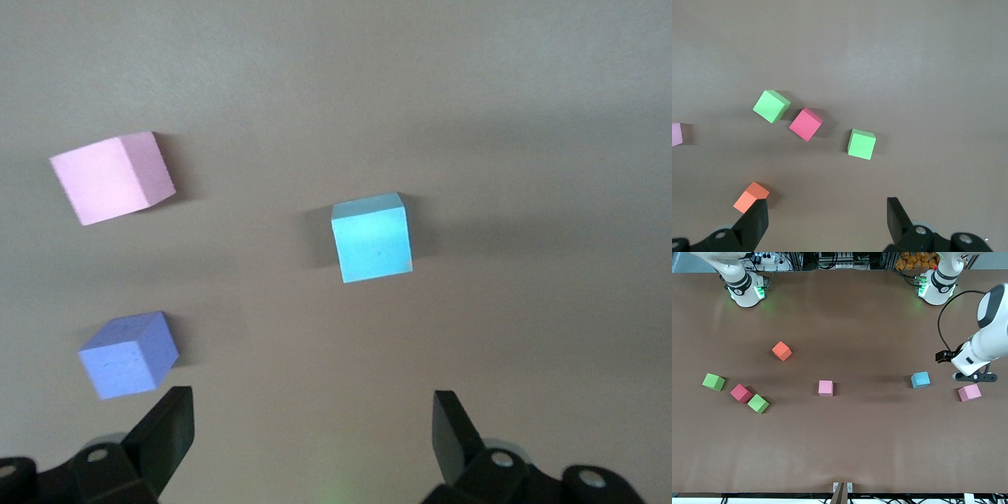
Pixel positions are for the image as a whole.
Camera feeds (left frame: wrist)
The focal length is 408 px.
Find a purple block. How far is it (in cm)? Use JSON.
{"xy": [129, 355], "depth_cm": 39.2}
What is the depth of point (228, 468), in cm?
52.3
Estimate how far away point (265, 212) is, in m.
0.398
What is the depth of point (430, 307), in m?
0.432
